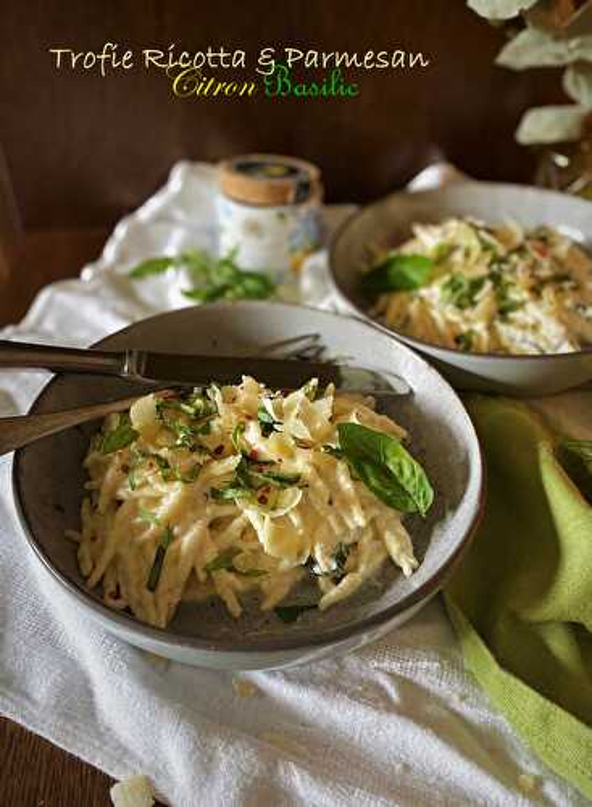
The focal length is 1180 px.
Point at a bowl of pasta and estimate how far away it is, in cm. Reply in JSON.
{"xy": [252, 496], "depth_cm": 54.5}
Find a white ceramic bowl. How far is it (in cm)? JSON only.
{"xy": [255, 628], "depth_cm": 54.1}
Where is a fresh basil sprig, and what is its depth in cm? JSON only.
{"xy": [210, 276], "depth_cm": 78.3}
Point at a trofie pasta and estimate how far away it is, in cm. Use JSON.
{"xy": [244, 497], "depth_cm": 54.5}
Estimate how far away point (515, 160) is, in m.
0.939
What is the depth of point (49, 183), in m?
0.848
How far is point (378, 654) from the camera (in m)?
0.562
